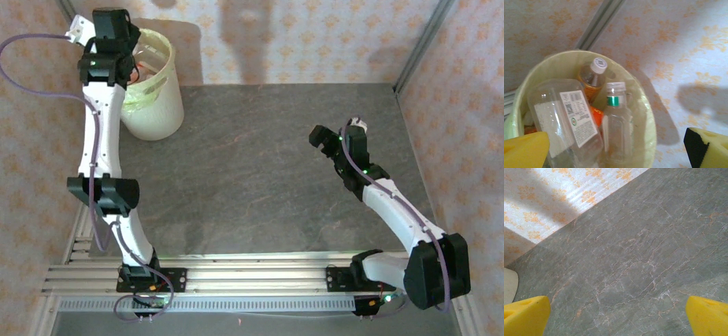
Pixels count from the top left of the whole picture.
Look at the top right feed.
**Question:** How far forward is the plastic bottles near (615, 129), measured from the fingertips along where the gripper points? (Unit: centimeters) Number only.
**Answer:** 14

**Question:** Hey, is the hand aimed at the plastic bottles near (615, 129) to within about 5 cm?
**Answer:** nope

